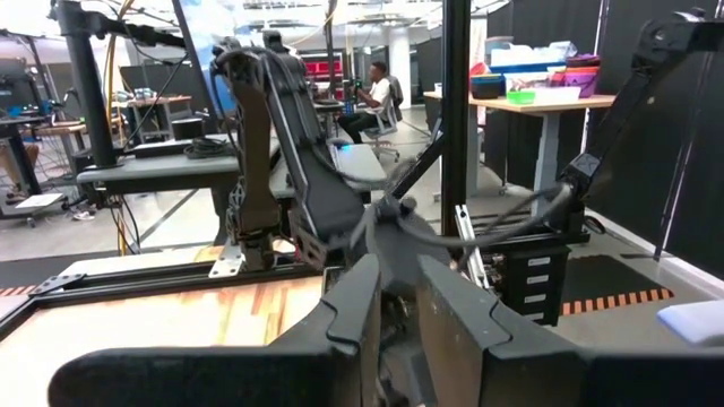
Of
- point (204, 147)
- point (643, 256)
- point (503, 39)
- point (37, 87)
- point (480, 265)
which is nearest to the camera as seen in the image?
point (480, 265)

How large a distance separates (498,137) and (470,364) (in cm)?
372.1

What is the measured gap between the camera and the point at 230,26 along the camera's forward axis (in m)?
1.095

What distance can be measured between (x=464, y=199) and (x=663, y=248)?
2.344 meters

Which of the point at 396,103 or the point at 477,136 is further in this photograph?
the point at 396,103

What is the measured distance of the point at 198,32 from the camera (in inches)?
34.01

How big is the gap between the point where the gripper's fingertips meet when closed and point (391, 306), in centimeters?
21.8

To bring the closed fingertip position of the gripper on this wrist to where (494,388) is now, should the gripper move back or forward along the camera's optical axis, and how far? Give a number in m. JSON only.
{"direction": "back", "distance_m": 0.053}

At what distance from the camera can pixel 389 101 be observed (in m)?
4.661

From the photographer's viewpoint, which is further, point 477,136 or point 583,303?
point 477,136

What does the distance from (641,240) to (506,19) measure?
2.298 metres

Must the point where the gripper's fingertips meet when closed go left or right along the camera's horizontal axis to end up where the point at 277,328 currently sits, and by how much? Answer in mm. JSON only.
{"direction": "left", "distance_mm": 136}

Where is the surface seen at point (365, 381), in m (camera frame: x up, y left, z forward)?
(-0.031, 0.000, 0.065)

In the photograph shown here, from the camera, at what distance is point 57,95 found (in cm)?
438.7

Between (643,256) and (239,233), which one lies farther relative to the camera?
(643,256)

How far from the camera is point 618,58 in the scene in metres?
2.338

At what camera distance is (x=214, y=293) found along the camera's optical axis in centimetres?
62.3

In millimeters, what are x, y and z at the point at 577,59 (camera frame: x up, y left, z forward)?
(837, -1202, 2057)

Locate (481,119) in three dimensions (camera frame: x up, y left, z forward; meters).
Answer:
(0.864, -1.142, 3.600)

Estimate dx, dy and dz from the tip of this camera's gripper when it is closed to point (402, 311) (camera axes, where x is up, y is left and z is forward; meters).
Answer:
(-0.071, -0.022, 0.206)

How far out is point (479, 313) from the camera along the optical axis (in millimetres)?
70

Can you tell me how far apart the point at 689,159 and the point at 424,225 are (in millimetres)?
2499

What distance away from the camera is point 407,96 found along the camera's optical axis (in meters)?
5.024

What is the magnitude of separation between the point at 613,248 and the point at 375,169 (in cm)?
218.8

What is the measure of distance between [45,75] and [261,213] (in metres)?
5.295

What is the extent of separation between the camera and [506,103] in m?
2.055

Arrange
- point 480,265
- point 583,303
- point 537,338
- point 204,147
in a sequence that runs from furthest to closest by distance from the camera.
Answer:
point 583,303
point 204,147
point 480,265
point 537,338
